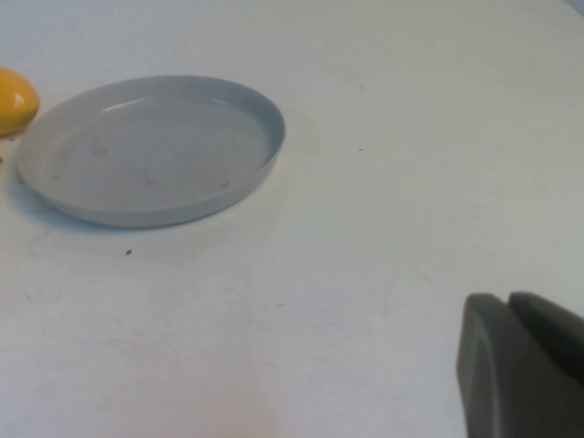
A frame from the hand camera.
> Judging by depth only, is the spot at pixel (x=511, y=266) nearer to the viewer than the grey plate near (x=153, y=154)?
Yes
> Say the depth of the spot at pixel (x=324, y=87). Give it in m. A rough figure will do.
0.52 m
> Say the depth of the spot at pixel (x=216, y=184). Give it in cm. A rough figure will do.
40 cm
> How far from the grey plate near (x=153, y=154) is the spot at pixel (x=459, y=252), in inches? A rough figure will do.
9 in
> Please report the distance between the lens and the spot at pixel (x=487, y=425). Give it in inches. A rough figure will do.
4 in
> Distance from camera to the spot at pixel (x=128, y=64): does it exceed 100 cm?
No
